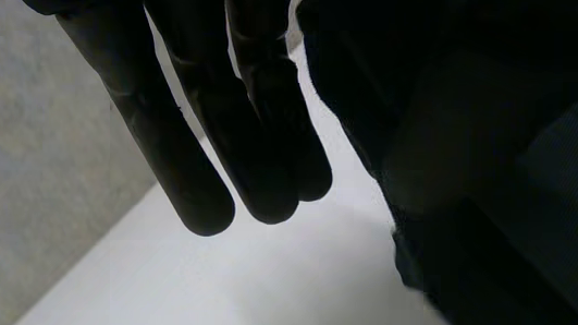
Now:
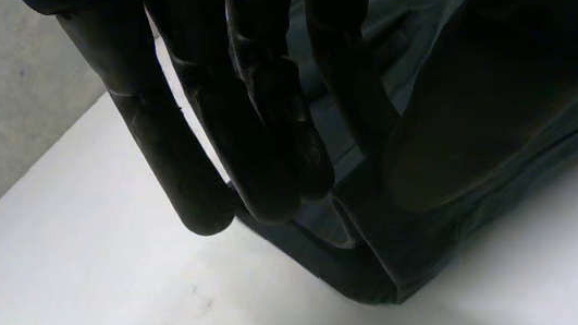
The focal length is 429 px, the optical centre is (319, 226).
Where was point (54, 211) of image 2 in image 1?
[140, 299]
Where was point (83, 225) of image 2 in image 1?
out of view
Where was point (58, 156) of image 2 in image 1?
[147, 216]
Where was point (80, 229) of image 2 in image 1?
out of view
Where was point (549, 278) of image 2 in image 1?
out of view
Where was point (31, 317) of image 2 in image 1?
out of view
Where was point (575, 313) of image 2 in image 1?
out of view
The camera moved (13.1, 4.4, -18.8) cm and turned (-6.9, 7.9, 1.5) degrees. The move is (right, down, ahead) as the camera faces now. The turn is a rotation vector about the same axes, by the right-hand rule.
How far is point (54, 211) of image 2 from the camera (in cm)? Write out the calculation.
In image 1: (140, 299)
Lens distortion: small
Without the rotation = (140, 299) rotated by (6.9, -7.9, -1.5) degrees = (71, 256)
Parallax in y = 256 - 211 = 45 px
Pixels from centre = 256 - 226 = 30 px
Depth = (focal length * move down - pixels from centre * move ahead) / parallax = (429 * 4.4 - 30 * (-18.8)) / 45 = (1887.6 - (-564)) / 45 = 2451.6 / 45 = 54.5 cm
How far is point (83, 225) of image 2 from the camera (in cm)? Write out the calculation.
In image 1: out of view, so can't triangulate
Estimated depth: about 46.7 cm
